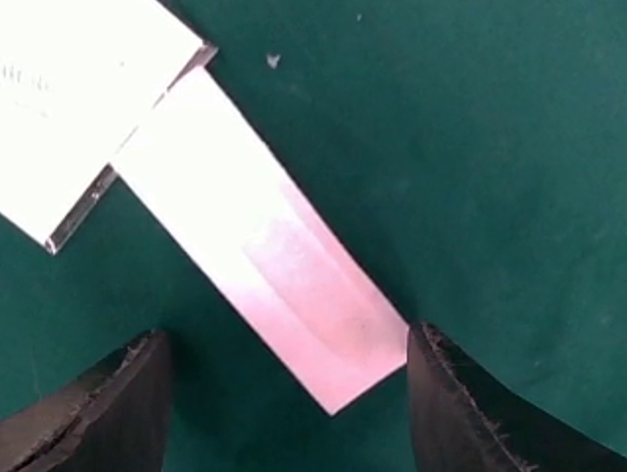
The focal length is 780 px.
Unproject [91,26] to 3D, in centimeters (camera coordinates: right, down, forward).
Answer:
(-3.8, -3.5, 13.1)

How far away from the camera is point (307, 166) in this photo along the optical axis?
0.459 ft

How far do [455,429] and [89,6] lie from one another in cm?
9.0

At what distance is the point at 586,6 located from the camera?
5.14 inches

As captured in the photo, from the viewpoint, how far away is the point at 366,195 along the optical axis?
0.464ft

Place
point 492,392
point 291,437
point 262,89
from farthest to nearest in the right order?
point 291,437 > point 262,89 > point 492,392

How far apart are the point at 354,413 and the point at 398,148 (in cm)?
5.4

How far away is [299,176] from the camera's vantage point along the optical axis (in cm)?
14.0

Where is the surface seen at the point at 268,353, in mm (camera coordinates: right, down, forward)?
(-9, 23, 151)

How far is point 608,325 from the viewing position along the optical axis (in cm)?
14.9

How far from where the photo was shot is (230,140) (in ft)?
0.451

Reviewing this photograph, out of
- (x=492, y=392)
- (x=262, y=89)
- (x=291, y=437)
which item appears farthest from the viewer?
(x=291, y=437)

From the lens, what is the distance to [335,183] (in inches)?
5.54

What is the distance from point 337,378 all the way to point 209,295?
3.0 cm

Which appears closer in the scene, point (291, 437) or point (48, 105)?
point (48, 105)

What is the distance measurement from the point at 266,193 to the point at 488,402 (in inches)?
2.30

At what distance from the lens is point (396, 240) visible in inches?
5.67

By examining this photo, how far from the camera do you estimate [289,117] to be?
0.450 ft

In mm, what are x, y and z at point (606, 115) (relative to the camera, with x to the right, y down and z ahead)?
(52, -21, 136)

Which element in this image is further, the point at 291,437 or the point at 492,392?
the point at 291,437

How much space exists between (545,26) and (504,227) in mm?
36

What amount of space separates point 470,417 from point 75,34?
9.0 centimetres
